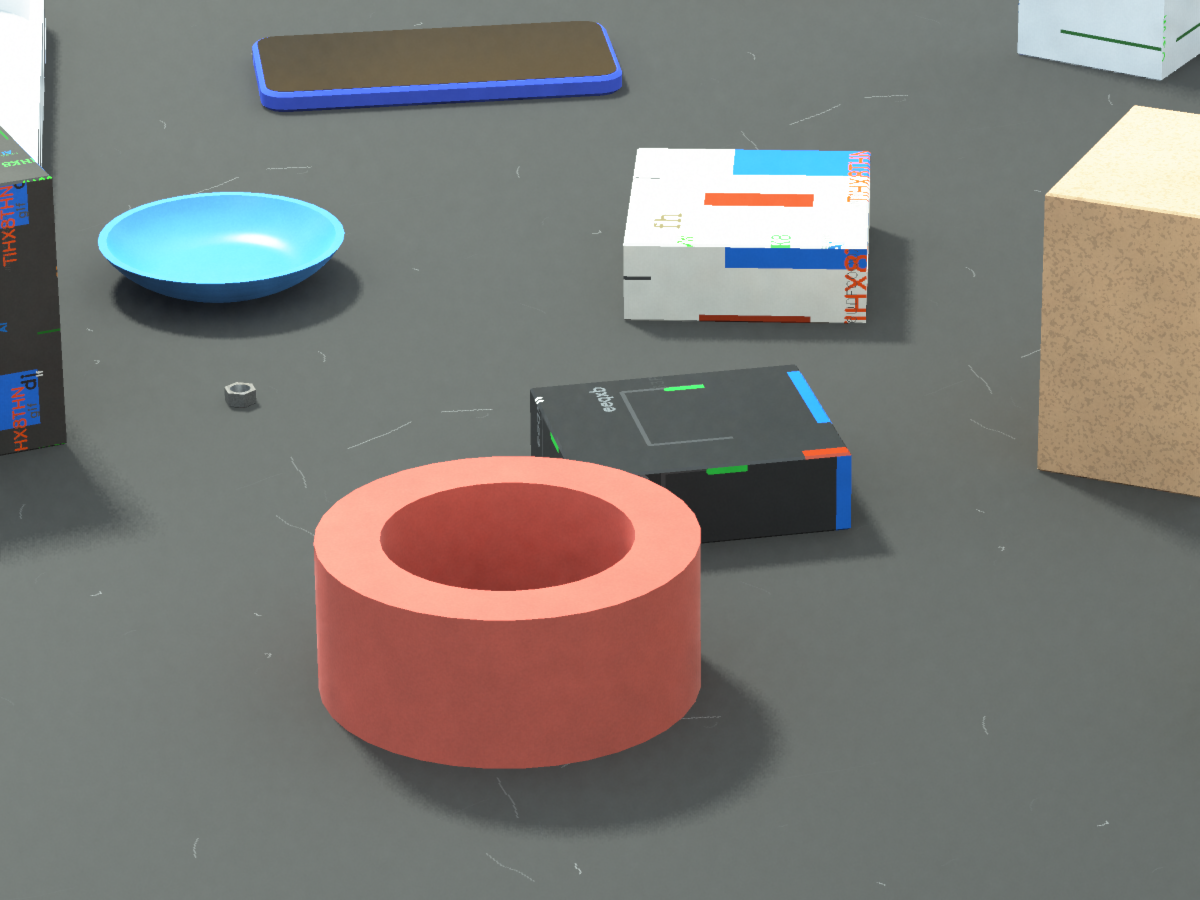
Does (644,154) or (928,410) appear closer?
(928,410)

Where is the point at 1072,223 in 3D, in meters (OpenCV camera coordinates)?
(0.151, -0.072, 1.675)

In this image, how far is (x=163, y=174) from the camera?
1.967 metres

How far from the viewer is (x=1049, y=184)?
1.949 metres

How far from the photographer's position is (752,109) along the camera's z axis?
202.5 cm

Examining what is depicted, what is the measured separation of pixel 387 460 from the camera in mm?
1727

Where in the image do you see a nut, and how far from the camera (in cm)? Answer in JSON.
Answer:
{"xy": [240, 395], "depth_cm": 176.5}

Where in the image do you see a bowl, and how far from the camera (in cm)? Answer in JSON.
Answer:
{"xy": [221, 245], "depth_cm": 189.0}

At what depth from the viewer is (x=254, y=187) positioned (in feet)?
6.409

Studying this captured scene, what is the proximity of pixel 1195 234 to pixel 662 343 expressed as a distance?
0.756 feet

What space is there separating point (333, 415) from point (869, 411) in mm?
180

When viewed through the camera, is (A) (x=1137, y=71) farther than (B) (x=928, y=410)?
Yes

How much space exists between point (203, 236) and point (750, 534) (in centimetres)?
31.4

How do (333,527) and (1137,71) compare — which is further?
(1137,71)

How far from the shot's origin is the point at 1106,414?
1.696 meters

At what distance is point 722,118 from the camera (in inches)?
79.37

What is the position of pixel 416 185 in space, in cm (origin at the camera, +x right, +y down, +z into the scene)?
(-6.8, -9.8, 195.4)

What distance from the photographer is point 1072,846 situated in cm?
148.1

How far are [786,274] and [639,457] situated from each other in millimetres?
181
